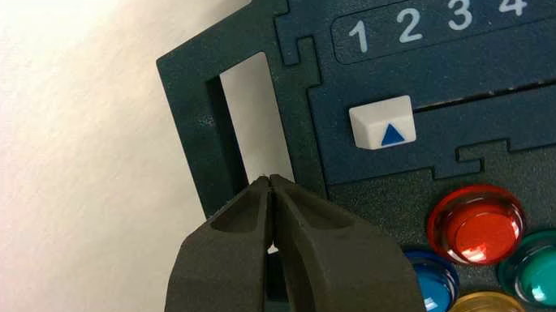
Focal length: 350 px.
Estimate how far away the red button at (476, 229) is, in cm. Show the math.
Real span ≈ 3.2 cm
Opposite edges: (476, 185), (476, 264)
Span in pixels = 264 − 185 = 79 px
Depth = focal length × real span ÷ span in pixels = 350 × 3.2 ÷ 79 = 14.2 cm
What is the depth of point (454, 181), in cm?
13.5
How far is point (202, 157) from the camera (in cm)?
14.6
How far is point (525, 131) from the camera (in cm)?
12.7
